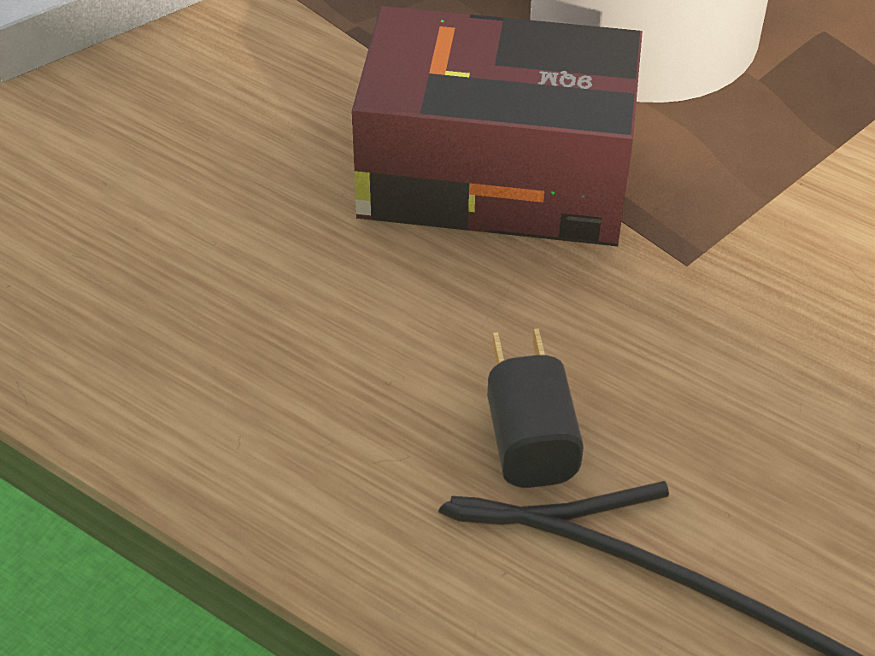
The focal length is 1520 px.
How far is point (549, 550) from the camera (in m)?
0.434
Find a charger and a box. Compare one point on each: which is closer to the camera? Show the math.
Charger: at (533, 418), depth ≈ 43.4 cm
Box: at (496, 125), depth ≈ 47.9 cm
Comparison: 43.4 < 47.9
Answer: charger
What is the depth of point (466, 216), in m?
0.511
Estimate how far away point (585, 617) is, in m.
0.420
